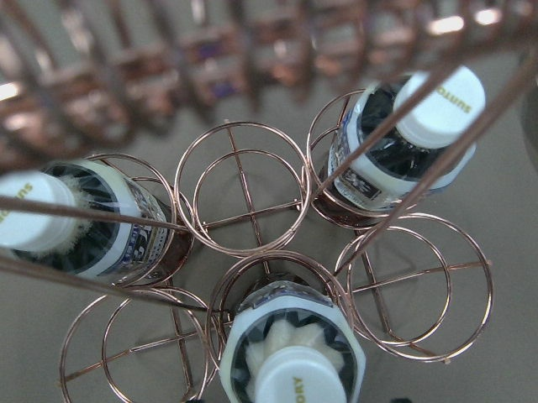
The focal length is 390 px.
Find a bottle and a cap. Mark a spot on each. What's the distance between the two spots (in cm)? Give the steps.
Bottle: at (292, 350), depth ≈ 15.5 cm
Cap: at (438, 121), depth ≈ 17.4 cm
Offset across the image ≈ 11.6 cm
Depth offset = 17.4 - 15.5 = 1.9 cm
Distance = √(offset across the image² + depth offset²) = √(11.6² + 1.9²) = 11.8 cm
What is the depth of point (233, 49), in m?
0.146
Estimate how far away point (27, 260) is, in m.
0.181
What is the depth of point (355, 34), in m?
0.161
